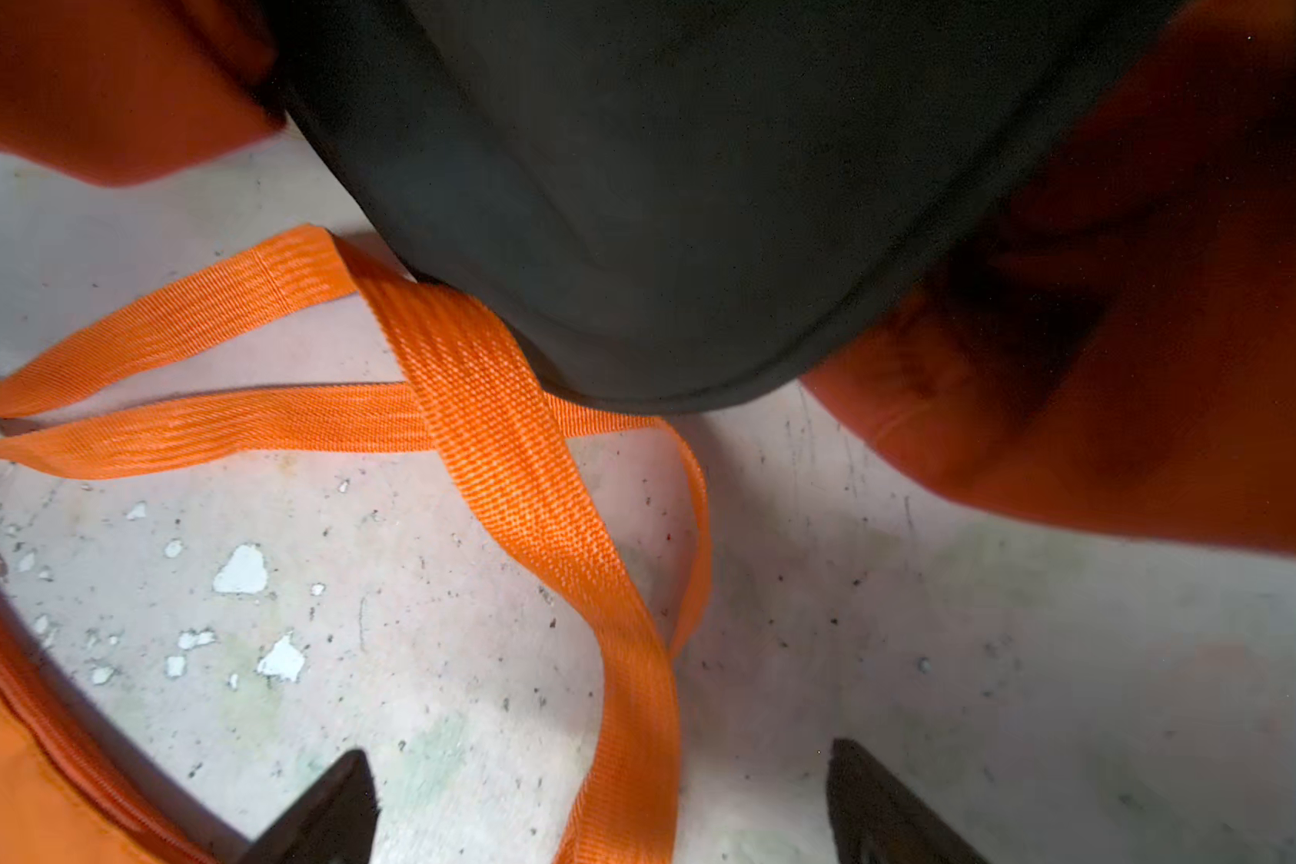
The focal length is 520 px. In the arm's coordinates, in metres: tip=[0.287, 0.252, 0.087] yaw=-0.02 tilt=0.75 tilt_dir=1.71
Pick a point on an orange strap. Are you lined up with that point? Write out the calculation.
Orange strap: at (475, 407)
Going straight down, the gripper lands at: (614, 720)
Error right in the image ≈ -0.024 m
Error up in the image ≈ 0.066 m
Image right, in the arm's axes = (cos(yaw), sin(yaw)) = (cos(-0.02), sin(-0.02)) = (1.000, -0.020)
Image up, in the arm's axes = (-sin(yaw), cos(yaw)) = (0.020, 1.000)
Move = error right × image right + error up × image up = -0.024 × (1.000, -0.020) + 0.066 × (0.020, 1.000) = (-0.023, 0.066) m
Goal = tip + move = (0.287, 0.252) + (-0.023, 0.066) = (0.264, 0.318) m
Distance to move = √((-0.023)² + 0.066²) = 0.070 m
Lined up (within 0.02 m)? 0.070 ≥ 0.02, so no
